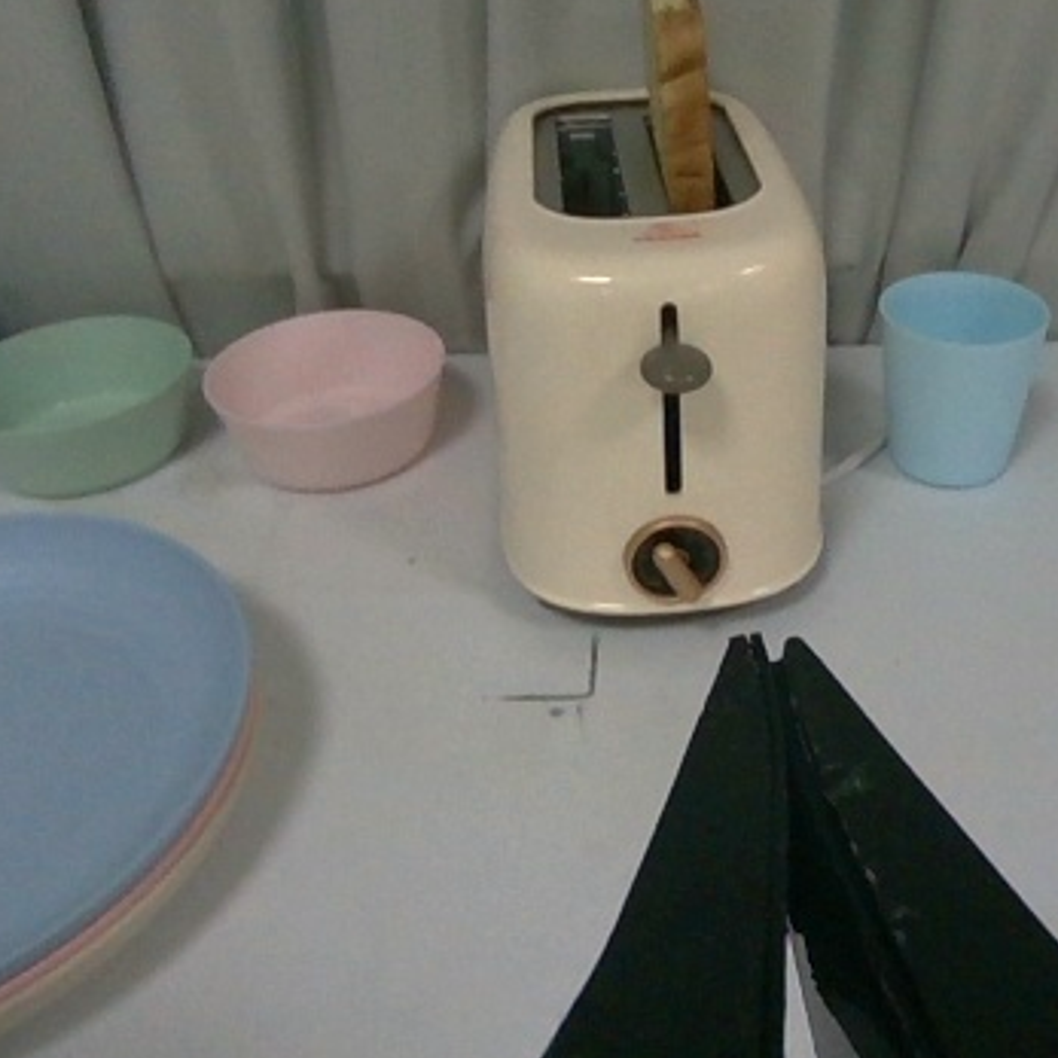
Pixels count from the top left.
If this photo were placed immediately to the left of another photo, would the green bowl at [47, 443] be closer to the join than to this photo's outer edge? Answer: No
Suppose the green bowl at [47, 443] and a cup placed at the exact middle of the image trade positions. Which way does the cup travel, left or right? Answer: Left
